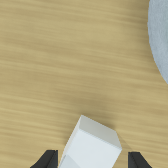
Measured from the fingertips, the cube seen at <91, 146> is 1.2 centimeters away.
